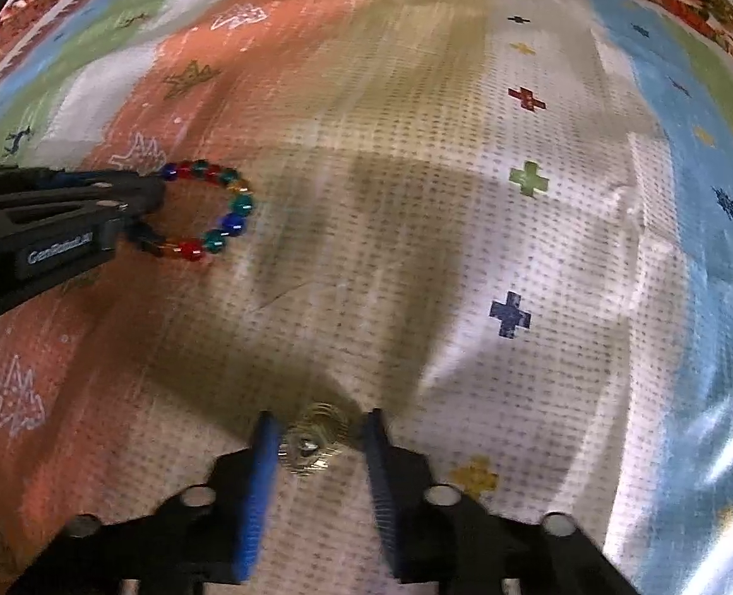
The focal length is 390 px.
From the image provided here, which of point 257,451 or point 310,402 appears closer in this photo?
point 257,451

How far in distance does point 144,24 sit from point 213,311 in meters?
0.301

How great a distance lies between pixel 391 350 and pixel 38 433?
15.2 cm

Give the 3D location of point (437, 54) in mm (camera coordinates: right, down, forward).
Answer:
(43, -137, 185)

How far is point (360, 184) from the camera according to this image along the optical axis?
15.0 centimetres

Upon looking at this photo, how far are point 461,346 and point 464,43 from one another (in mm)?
182

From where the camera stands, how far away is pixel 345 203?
5.79 inches

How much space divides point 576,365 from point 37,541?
0.228 metres

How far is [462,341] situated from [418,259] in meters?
0.033

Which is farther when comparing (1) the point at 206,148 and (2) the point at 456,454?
(1) the point at 206,148

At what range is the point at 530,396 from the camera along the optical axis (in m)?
0.118

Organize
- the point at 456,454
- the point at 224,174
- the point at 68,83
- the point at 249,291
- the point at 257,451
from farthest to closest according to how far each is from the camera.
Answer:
the point at 68,83
the point at 224,174
the point at 249,291
the point at 456,454
the point at 257,451

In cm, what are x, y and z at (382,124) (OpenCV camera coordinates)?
(0.8, -7.7, 16.1)

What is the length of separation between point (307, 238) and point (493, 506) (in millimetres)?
113

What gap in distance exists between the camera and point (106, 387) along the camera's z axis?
122mm

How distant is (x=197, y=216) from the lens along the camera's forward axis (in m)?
0.150

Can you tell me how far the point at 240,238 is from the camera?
143mm

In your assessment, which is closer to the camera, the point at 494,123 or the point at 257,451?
the point at 257,451

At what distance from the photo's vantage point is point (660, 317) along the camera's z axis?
0.127m

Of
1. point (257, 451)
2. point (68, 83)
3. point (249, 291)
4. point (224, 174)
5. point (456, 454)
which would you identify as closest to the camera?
point (257, 451)

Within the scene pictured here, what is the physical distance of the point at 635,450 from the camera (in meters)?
0.109

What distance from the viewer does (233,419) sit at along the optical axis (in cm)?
11.8

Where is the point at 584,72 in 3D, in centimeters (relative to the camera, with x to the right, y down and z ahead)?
(13.7, -14.0, 18.1)
